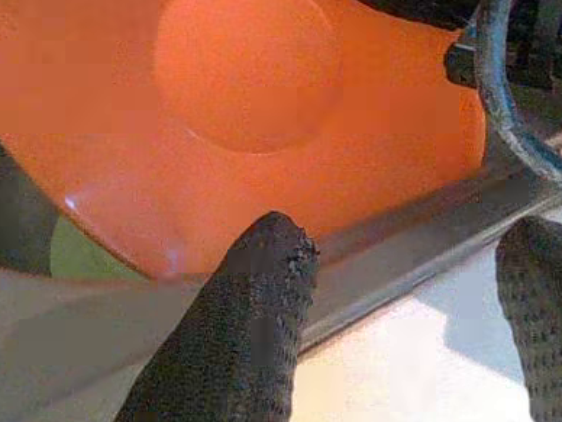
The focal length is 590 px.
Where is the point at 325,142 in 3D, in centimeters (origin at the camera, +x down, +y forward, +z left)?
(-3.1, 27.1, -2.1)

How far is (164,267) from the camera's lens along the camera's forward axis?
12.04 inches

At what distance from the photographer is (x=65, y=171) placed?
28.6cm

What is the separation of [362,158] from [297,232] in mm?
166

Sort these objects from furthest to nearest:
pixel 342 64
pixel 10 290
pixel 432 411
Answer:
pixel 342 64, pixel 10 290, pixel 432 411

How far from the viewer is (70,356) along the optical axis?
0.535 feet

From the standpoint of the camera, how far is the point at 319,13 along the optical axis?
243 millimetres

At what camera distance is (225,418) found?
62 millimetres

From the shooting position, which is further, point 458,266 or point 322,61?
point 322,61

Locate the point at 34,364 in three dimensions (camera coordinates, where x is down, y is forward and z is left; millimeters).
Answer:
(40, 162, 64)

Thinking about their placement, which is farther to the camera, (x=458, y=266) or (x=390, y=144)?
(x=390, y=144)

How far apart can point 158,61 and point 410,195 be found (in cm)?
13.4

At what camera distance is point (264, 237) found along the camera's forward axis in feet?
0.310

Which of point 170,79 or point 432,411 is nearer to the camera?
point 432,411

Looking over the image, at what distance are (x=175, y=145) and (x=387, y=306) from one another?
168 mm

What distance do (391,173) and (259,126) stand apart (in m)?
0.073

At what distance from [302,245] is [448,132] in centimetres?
15.3

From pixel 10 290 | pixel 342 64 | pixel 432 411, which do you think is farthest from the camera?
pixel 342 64

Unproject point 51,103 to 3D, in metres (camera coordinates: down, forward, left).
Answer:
(-0.047, 0.271, 0.101)

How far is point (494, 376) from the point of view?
0.155 metres

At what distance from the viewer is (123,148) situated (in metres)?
0.296

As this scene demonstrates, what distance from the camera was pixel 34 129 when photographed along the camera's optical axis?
271mm

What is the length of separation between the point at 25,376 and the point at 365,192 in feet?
0.503
